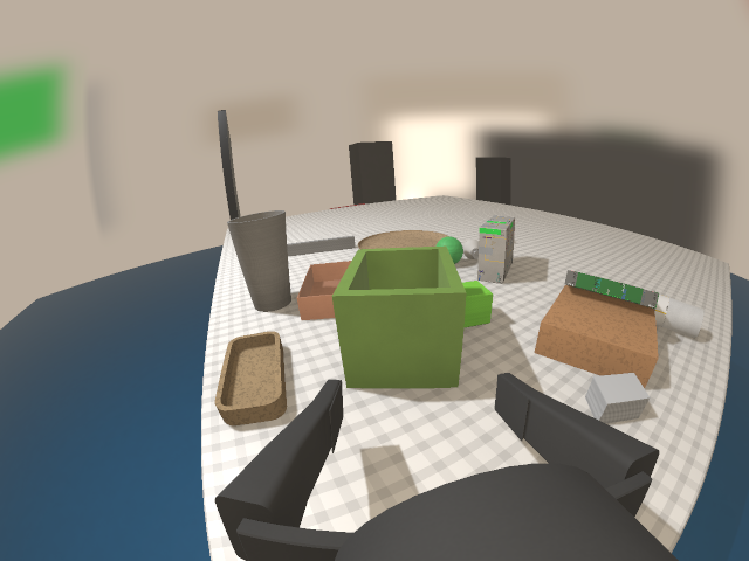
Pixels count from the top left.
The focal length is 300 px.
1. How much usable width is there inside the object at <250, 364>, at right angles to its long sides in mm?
approximately 41 millimeters
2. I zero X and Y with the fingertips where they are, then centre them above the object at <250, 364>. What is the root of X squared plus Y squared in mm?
approximately 138 millimeters
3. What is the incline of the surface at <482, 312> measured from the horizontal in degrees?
approximately 90 degrees
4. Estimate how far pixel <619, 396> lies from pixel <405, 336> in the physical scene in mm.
approximately 152 millimeters
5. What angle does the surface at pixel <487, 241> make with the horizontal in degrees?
approximately 90 degrees
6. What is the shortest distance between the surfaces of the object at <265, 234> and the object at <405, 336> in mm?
approximately 99 millimeters
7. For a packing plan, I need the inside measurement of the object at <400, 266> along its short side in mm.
approximately 65 millimeters
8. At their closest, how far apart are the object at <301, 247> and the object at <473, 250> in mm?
approximately 205 millimeters
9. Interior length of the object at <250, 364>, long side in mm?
approximately 91 millimeters
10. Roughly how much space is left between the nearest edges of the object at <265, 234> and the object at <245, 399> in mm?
approximately 74 millimeters
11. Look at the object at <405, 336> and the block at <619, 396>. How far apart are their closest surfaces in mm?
approximately 97 millimeters
